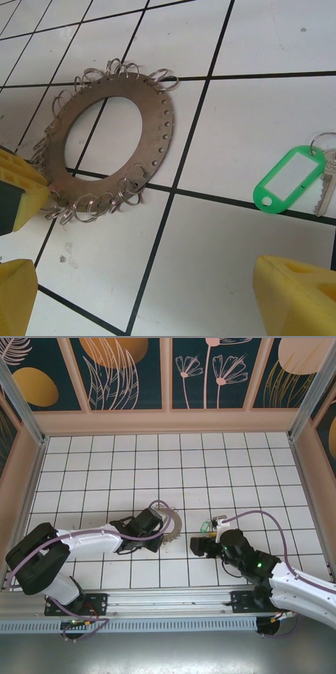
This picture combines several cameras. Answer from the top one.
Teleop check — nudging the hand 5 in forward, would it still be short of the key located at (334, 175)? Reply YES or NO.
NO
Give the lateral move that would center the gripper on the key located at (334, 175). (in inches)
4 in to the right
